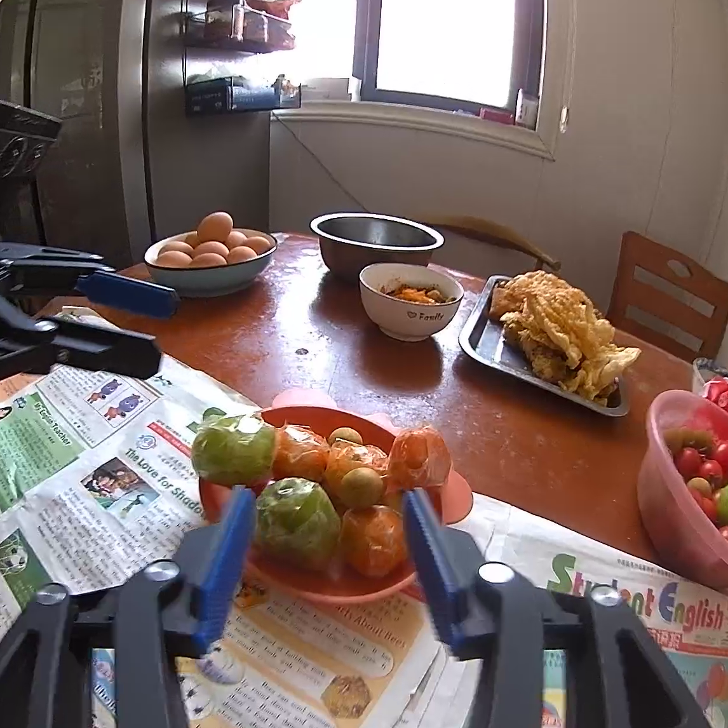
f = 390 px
in the photo, does the white food bowl @ (404, 321) have to go down or up to get to the orange plate @ (340, 586)?

Down.

Compared with the orange plate @ (340, 586), is the egg bowl @ (210, 281) further right or left in the photo?

Left.

Going from the white food bowl @ (404, 321) to the egg bowl @ (210, 281), what are the camera-frame left/right, up/down and forward/back distances?

Left 219 mm; up 66 mm; forward 64 mm.

Do you think the white food bowl @ (404, 321) is too wide for the gripper fingers if they open to 200 mm?

No.

